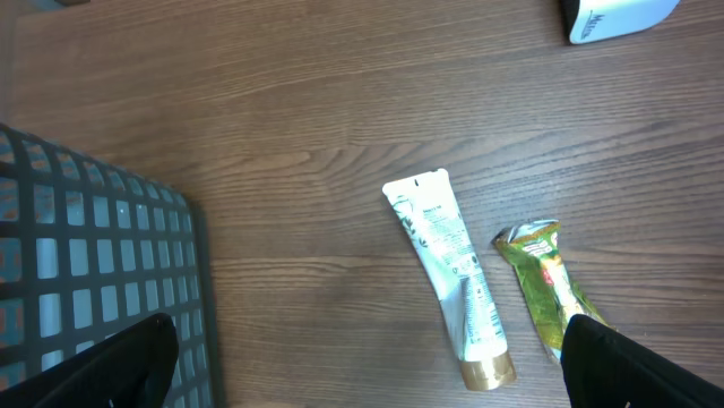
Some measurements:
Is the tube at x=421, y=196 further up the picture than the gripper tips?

yes

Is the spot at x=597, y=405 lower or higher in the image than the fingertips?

lower

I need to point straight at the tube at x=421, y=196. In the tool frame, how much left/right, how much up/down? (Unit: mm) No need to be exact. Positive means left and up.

[-59, -85]

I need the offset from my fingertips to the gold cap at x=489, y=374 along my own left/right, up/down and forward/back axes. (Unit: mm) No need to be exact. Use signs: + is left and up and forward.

[-113, -207, 156]

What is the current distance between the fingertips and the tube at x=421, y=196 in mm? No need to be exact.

288

